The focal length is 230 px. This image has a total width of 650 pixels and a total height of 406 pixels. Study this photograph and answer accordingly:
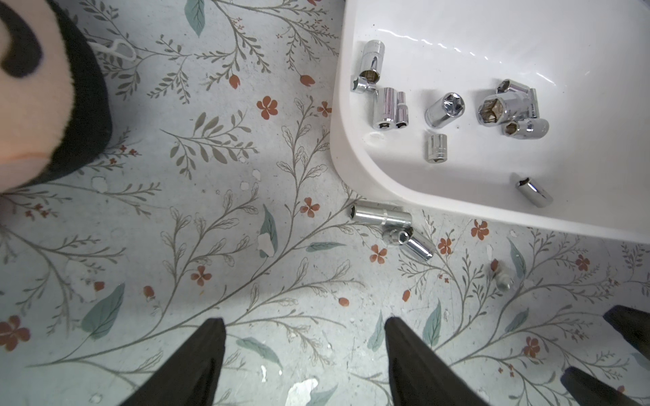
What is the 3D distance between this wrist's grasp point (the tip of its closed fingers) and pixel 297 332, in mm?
72

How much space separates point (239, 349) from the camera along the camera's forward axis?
77 mm

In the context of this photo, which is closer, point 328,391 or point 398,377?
point 398,377

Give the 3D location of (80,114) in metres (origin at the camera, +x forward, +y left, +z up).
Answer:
(0.111, 0.112, 0.040)

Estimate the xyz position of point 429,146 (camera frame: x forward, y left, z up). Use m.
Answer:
(0.184, -0.097, 0.041)

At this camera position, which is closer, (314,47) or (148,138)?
(148,138)

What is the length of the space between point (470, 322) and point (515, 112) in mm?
169

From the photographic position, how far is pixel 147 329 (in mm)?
145

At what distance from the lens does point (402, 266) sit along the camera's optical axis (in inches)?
6.80

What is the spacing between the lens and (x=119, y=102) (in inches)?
6.30

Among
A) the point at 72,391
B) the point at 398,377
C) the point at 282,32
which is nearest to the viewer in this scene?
the point at 398,377

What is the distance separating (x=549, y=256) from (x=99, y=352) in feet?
1.115

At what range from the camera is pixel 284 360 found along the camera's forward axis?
0.154 meters

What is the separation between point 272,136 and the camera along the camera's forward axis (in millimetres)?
173

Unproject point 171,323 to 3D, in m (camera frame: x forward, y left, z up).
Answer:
(0.148, 0.089, -0.075)

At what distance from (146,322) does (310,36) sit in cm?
23.0

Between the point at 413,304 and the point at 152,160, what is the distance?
8.35 inches

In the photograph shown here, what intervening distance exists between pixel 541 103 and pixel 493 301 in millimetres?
170

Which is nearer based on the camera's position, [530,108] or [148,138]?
[148,138]

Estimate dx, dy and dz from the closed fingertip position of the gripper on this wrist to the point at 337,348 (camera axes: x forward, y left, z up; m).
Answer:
(0.064, -0.020, -0.047)

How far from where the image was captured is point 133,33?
167mm

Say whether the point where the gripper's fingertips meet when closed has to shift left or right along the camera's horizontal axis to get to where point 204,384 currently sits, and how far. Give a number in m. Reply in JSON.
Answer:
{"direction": "left", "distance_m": 0.029}

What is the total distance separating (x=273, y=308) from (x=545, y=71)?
0.300 metres

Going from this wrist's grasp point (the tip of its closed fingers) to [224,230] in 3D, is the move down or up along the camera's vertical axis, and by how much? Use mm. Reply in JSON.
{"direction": "up", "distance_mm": 31}

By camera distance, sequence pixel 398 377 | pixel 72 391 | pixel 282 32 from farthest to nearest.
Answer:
pixel 282 32 > pixel 72 391 > pixel 398 377

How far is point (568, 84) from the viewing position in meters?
0.202

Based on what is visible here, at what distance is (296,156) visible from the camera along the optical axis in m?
0.173
